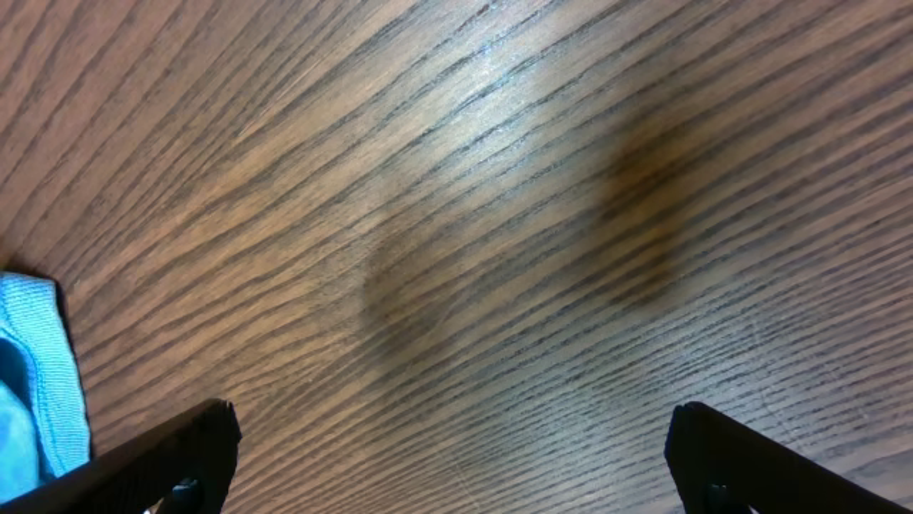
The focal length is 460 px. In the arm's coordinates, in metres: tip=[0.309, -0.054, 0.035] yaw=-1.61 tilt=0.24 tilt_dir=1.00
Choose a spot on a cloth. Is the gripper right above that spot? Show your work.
Cloth: pixel (43, 406)
Spot straight below the gripper: (484, 326)
Offset right in the picture ≈ -0.181 m
Offset up in the picture ≈ -0.055 m
Picture right, in the arm's axes = (cos(yaw), sin(yaw)) = (cos(-1.61), sin(-1.61)) = (-0.039, -0.999)
Picture up, in the arm's axes = (-sin(yaw), cos(yaw)) = (0.999, -0.039)
Move = offset right × picture right + offset up × picture up = -0.181 × (-0.039, -0.999) + (-0.055) × (0.999, -0.039) = (-0.048, 0.183) m
New position = tip + move = (0.309, -0.054) + (-0.048, 0.183) = (0.261, 0.129) m
Length of the move = √((-0.048)² + 0.183²) = 0.189 m
Lined up (within 0.02 m)? 0.189 ≥ 0.02, so no
